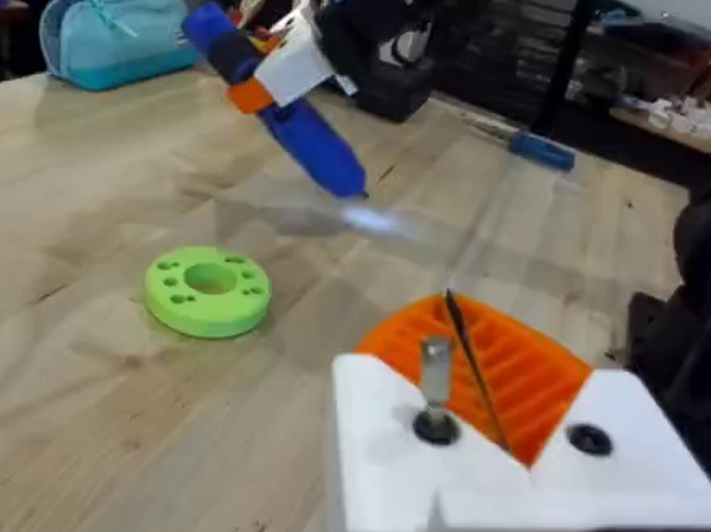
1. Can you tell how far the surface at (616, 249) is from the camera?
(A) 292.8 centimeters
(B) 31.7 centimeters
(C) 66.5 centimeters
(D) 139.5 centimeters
(C)
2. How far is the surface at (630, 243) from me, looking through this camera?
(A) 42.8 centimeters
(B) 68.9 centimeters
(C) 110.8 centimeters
(B)
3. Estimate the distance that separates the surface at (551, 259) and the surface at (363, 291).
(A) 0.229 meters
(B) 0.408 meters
(A)
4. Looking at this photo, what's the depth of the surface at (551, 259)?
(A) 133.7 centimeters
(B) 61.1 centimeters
(B)
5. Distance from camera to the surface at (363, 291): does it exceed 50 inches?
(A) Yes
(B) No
(B)
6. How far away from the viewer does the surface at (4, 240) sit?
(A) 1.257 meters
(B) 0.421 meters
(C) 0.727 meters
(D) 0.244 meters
(B)
